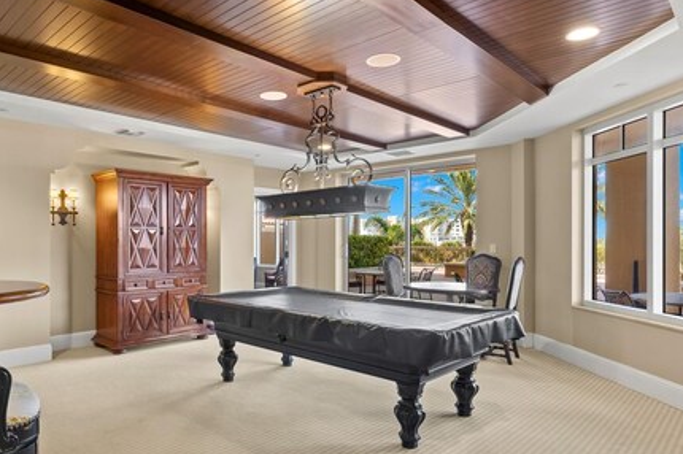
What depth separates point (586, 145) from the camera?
5788 mm

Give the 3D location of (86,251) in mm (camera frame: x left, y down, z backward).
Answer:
(3107, 299, -5860)

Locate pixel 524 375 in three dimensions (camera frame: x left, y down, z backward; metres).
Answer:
(-1.72, 1.43, -5.09)

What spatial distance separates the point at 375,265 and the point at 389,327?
5.87m

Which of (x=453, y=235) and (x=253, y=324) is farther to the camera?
(x=453, y=235)

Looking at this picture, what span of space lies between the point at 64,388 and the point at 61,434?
1122mm

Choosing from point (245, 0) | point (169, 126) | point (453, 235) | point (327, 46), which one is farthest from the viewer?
point (453, 235)

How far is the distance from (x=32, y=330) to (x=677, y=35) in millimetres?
5886

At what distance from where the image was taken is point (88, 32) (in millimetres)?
3079

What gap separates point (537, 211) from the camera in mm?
6394

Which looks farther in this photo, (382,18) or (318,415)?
(318,415)

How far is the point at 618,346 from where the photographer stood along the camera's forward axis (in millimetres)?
5036

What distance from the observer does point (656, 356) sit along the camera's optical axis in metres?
4.57

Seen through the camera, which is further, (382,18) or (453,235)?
(453,235)

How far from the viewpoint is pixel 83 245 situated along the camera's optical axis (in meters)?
5.84

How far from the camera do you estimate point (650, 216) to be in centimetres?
483

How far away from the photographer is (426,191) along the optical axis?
322 inches

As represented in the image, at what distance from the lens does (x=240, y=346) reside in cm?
581

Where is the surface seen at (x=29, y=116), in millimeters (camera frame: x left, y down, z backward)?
(3110, -1103, -4770)

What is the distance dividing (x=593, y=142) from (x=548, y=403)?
9.63 ft

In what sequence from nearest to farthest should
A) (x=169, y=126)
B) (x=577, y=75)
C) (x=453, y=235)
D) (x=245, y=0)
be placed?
(x=245, y=0) < (x=577, y=75) < (x=169, y=126) < (x=453, y=235)

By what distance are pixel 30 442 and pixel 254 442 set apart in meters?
1.72

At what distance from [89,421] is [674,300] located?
187 inches
